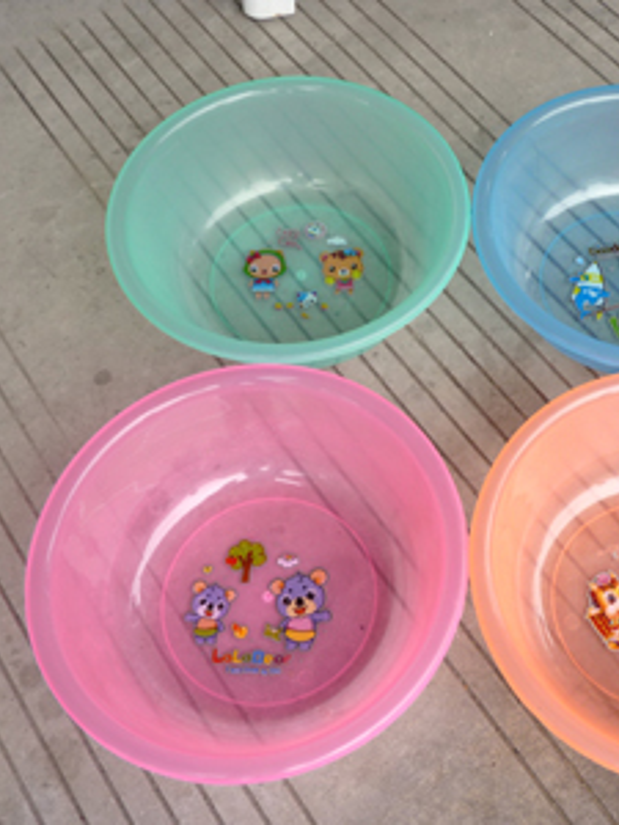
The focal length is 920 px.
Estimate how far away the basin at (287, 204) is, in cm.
88.0
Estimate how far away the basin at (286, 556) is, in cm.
72.8
